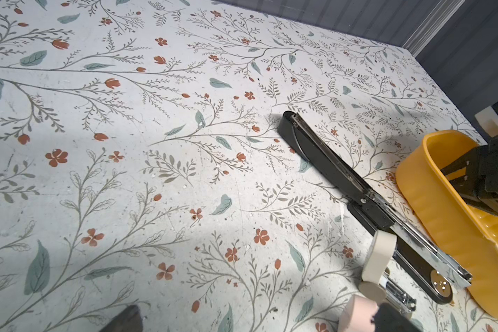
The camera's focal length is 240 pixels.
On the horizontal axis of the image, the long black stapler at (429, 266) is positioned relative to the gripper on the right.
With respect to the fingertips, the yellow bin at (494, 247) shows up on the right side of the frame.
